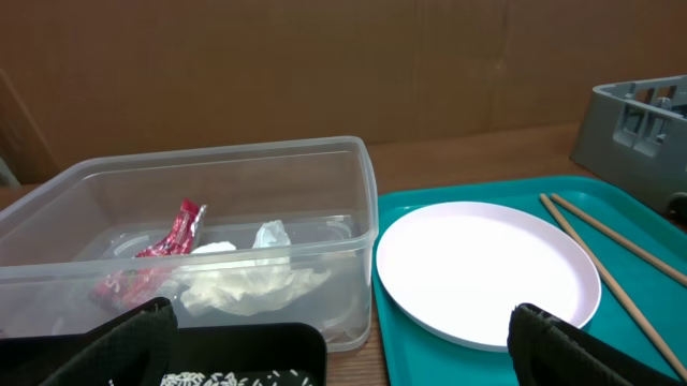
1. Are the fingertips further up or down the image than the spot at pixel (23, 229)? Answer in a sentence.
The fingertips are further down in the image.
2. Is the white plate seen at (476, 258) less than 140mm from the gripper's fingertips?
No.
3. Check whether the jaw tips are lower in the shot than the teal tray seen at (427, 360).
No.
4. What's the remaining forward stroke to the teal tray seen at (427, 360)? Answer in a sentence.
The along-axis distance from the fingertips to the teal tray works out to 108mm.
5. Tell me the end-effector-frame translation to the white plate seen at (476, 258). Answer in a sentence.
In the tool frame, the offset from the fingertips to the white plate seen at (476, 258) is 129mm to the right, 135mm down and 207mm forward.
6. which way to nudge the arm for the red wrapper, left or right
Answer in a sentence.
Aligning the TCP with the red wrapper requires a shift to the left.
